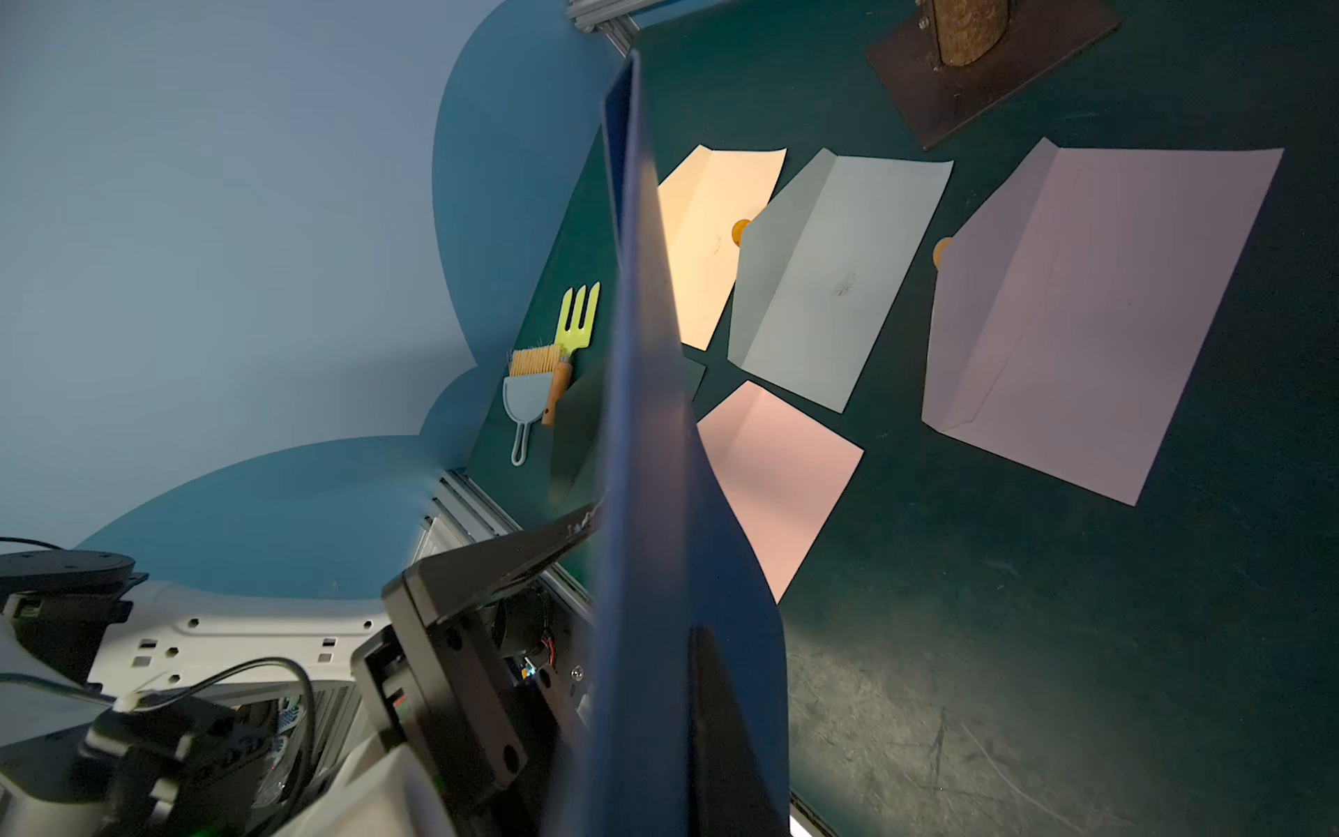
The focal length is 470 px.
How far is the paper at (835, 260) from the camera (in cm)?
41.7
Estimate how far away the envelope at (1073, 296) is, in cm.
30.9
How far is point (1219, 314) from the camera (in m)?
0.283
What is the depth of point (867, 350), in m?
0.403
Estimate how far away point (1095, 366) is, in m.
0.310
